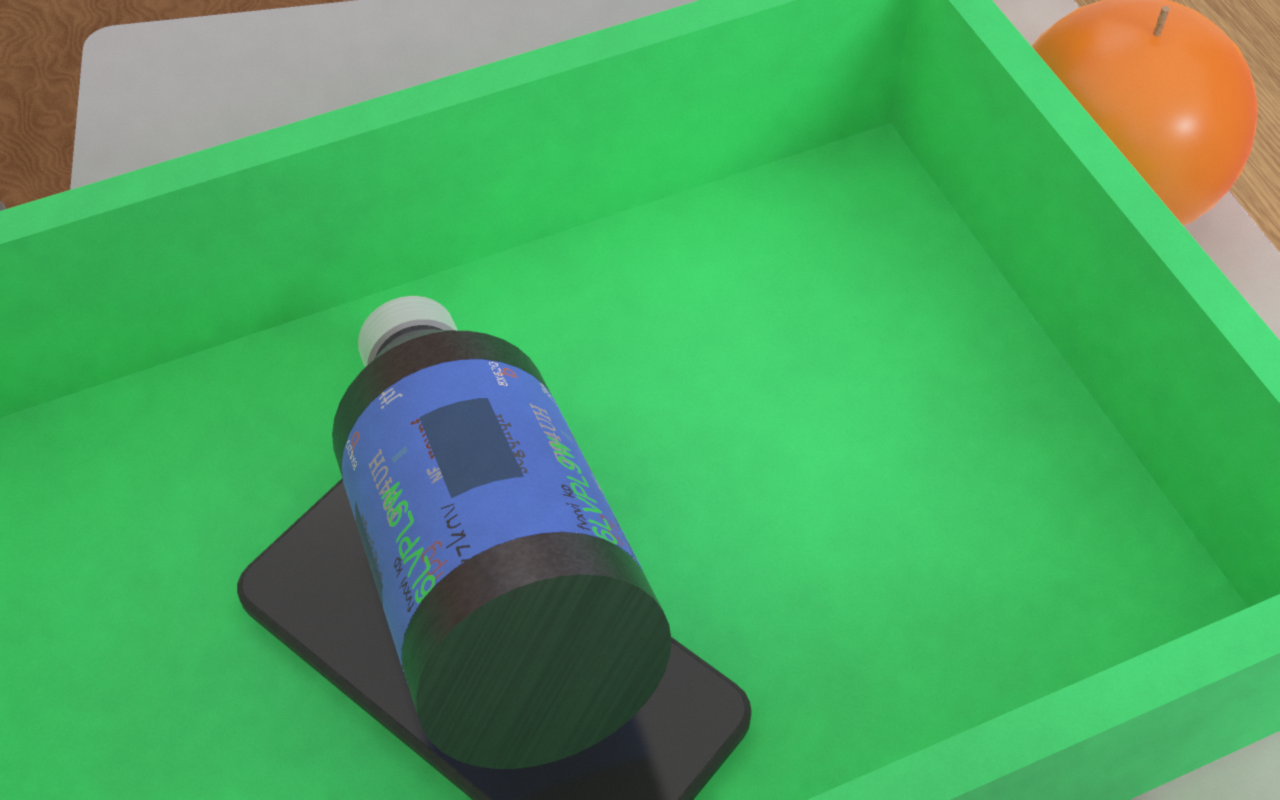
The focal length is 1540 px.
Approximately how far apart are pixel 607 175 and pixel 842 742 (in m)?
0.204

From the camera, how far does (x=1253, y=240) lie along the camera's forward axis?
52.9 centimetres

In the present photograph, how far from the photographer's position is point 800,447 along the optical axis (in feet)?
1.567

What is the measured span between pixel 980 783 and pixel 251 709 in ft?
0.669

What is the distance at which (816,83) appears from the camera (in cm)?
52.4

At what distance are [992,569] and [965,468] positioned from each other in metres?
0.035

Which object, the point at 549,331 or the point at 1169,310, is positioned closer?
the point at 1169,310

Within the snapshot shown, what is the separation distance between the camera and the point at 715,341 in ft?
1.645

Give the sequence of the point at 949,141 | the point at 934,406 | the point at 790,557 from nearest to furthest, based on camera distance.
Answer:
the point at 790,557, the point at 934,406, the point at 949,141

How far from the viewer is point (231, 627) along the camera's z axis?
44.4cm

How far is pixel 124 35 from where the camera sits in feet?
1.941

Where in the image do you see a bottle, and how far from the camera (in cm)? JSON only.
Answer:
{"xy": [491, 546], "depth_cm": 35.3}

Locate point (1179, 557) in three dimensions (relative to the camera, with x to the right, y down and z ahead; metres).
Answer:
(0.159, 0.046, 0.454)

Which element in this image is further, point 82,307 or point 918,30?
point 918,30

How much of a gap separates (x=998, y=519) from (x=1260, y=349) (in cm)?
9.3

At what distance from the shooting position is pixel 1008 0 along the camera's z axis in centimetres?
60.0

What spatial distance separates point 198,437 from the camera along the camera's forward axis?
48.2 cm

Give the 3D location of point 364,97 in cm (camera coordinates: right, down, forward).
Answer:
(-10.2, -11.2, 57.1)
